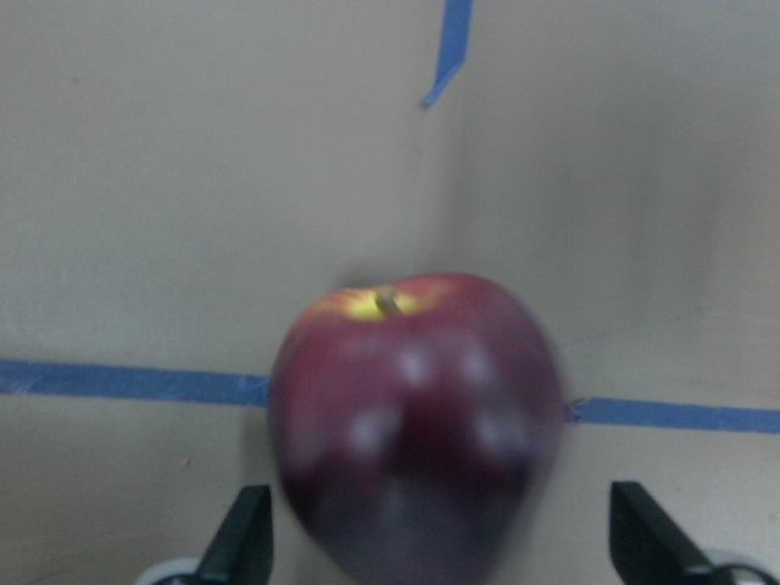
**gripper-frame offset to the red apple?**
Left by 0.2 in; up by 1.1 in; back by 0.3 in

